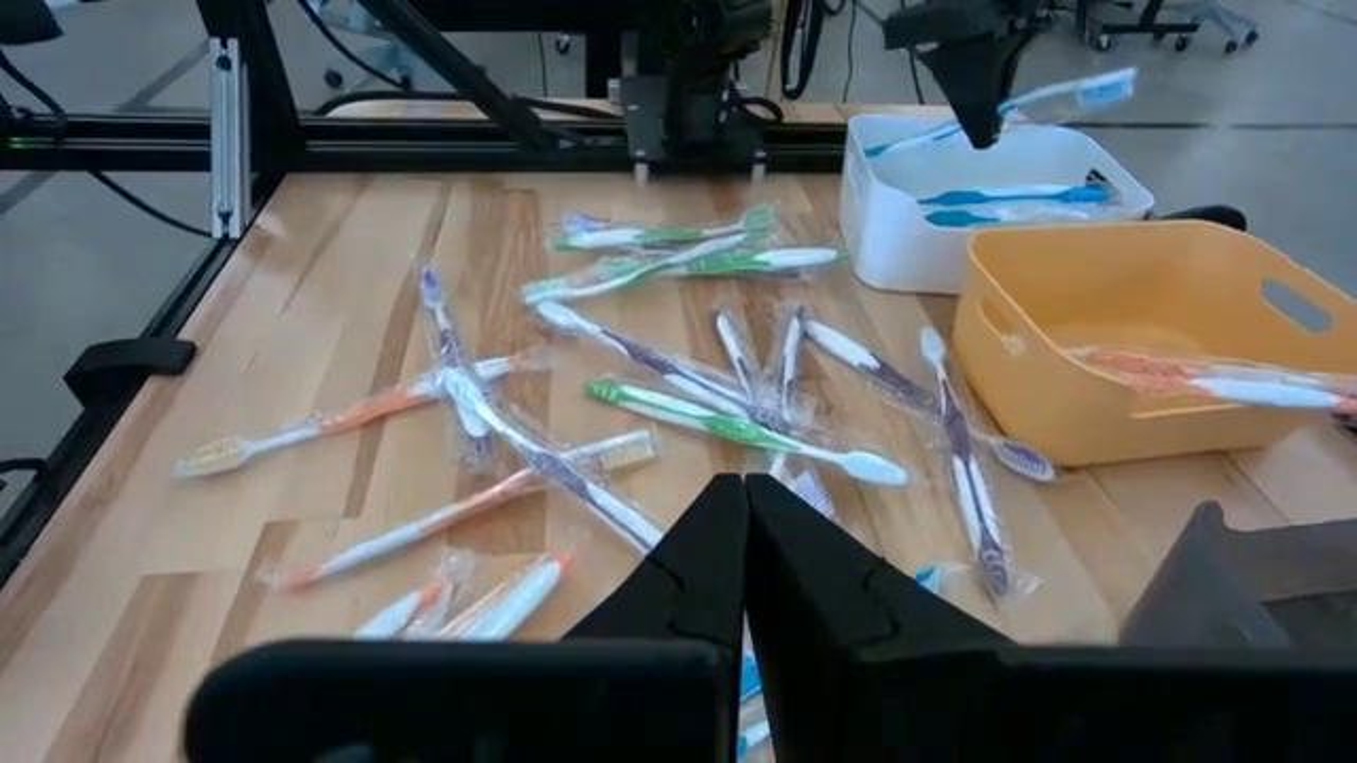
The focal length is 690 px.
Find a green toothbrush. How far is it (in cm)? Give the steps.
Location: (643, 401)
Opposite edges: (586, 383), (905, 478)
Size in pixels = √((905 - 586)² + (478 - 383)²) = 333 px
Real size ≈ 18.6 cm
Distance from the camera = focal length · real size / size in pixels = 690 · 18.6 / 333 = 38.5 cm
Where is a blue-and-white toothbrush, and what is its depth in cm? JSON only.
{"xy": [1090, 94], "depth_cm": 42.6}
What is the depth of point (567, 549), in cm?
32.7
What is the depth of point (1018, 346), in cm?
36.6
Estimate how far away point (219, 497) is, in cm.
33.8
